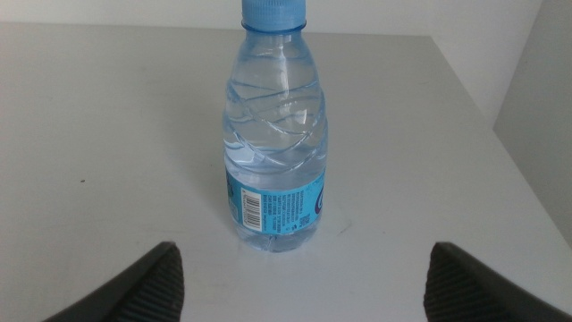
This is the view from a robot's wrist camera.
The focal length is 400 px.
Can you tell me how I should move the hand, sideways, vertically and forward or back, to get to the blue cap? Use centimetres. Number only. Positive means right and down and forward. (-1.5, -6.9, 10.3)
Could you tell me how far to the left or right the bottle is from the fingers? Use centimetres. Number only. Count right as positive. -1.3
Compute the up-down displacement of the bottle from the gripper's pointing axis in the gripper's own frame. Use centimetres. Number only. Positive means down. -1.4
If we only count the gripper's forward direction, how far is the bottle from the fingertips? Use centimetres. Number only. 11.2
